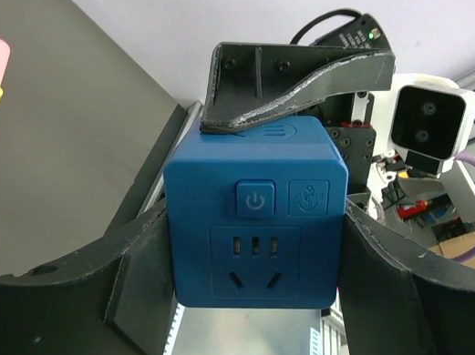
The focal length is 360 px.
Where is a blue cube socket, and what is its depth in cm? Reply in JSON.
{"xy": [255, 197], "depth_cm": 11.3}
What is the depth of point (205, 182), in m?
0.114
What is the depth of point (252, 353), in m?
0.630
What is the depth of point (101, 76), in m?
0.647
